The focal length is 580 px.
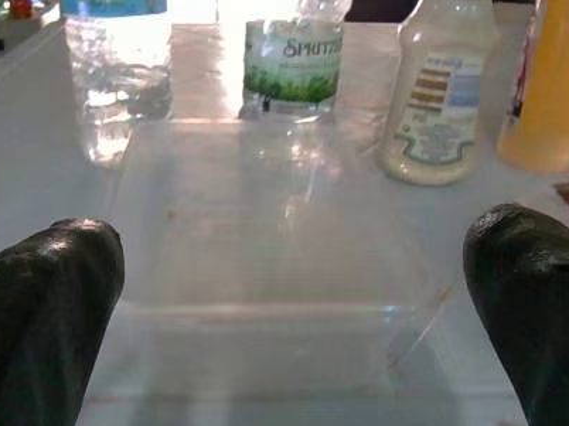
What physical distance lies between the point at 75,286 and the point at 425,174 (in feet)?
1.02

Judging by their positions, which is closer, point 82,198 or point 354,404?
point 354,404

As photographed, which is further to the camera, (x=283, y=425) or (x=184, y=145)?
(x=184, y=145)

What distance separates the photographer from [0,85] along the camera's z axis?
51.7 centimetres

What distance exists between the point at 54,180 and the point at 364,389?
23.8cm

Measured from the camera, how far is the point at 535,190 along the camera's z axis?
0.38 meters

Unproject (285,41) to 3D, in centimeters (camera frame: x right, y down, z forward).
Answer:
(0.0, -9.9, 33.4)

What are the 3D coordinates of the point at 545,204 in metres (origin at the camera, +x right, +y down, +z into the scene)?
(0.153, -0.005, 0.343)

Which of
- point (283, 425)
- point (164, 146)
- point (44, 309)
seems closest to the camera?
point (44, 309)

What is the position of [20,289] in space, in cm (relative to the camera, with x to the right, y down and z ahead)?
(-3.2, 0.9, 6.8)

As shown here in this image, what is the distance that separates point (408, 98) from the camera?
353 mm

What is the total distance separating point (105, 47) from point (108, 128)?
0.05 meters

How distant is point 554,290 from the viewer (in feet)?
0.25

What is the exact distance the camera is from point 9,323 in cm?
6.3

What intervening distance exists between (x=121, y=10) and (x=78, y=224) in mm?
265

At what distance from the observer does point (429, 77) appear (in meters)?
0.34

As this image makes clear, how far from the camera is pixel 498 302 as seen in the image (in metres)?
0.09

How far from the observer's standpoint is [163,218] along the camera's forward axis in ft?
1.00

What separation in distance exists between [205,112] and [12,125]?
156mm

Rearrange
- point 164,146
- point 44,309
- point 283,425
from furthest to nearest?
point 164,146 > point 283,425 > point 44,309

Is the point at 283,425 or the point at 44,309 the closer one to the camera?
the point at 44,309

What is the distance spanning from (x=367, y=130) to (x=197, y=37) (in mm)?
376

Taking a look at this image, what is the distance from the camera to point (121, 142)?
0.36 metres
